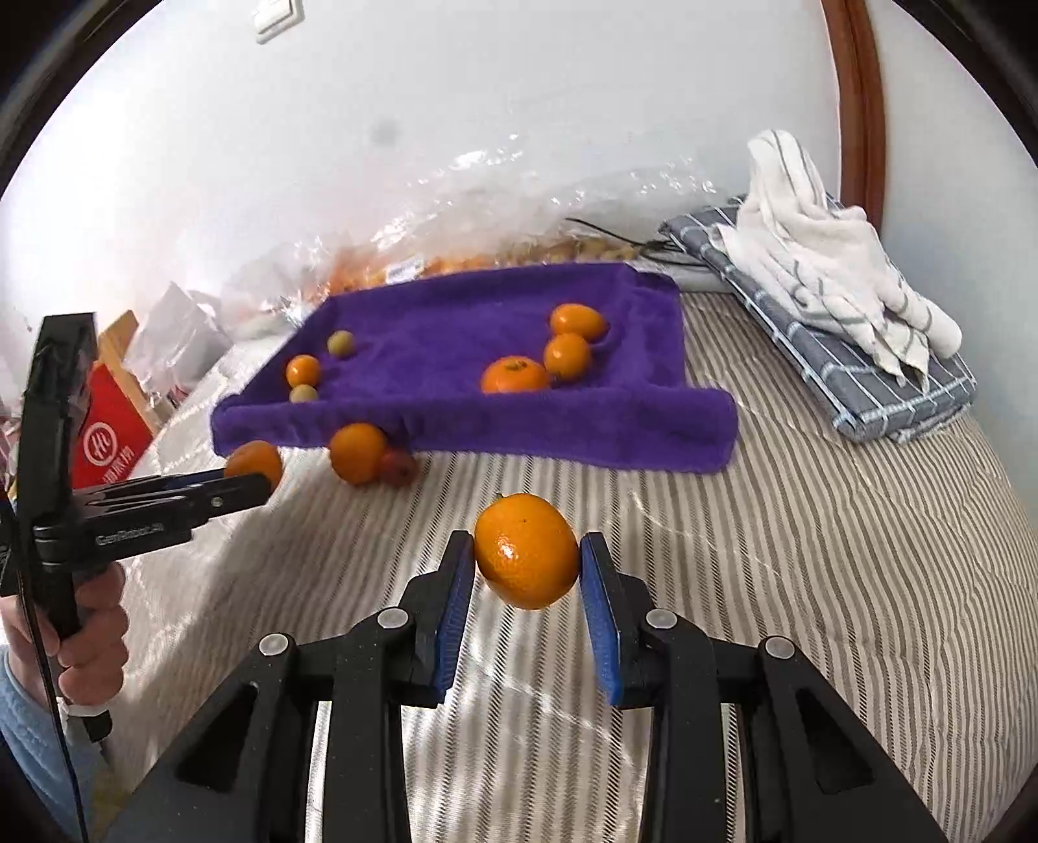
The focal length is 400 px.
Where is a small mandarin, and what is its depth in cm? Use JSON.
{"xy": [526, 552], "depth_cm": 10.6}
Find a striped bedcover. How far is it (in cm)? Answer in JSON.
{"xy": [779, 552], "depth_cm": 16.2}
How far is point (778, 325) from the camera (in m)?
0.243
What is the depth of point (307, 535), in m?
0.212
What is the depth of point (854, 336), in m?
0.211
